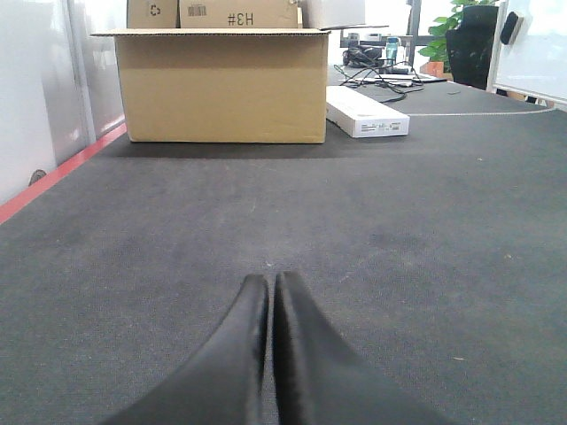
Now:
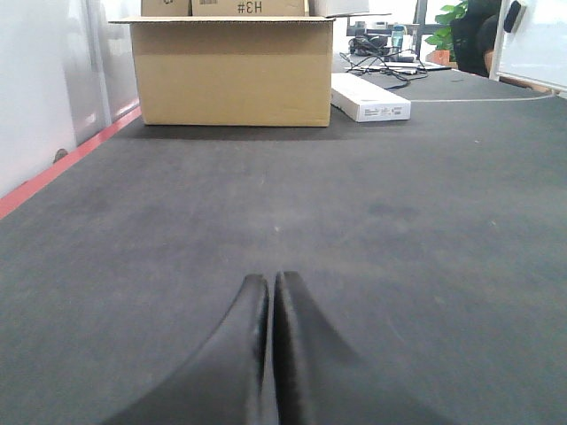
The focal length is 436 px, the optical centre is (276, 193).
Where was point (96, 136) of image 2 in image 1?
[78, 155]
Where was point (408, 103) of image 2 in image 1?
[406, 117]
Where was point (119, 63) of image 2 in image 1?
[103, 77]
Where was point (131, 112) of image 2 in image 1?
[117, 129]
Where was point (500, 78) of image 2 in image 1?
[498, 90]
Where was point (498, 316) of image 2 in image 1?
[527, 378]
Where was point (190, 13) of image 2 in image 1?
[178, 25]
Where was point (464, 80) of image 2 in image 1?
[461, 92]
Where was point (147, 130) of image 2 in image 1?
[132, 148]
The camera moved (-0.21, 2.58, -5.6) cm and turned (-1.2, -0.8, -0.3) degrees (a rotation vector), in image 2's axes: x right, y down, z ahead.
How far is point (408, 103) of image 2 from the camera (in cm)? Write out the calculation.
Same point in image 1: (406, 117)
Lens distortion: small
With the camera's turn undone = (406, 117) rotated by (1.2, 0.8, 0.3) degrees = (414, 108)
Parallax in x = 414 - 408 = 6 px, too small to triangulate
Estimated depth ≈ 109.9 cm
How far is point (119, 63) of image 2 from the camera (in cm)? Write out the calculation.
Same point in image 1: (103, 77)
Lens distortion: small
With the camera's turn undone = (103, 77) rotated by (1.2, 0.8, 0.3) degrees = (110, 67)
Parallax in x = 110 - 119 = -9 px, too small to triangulate
Estimated depth ≈ 123.8 cm
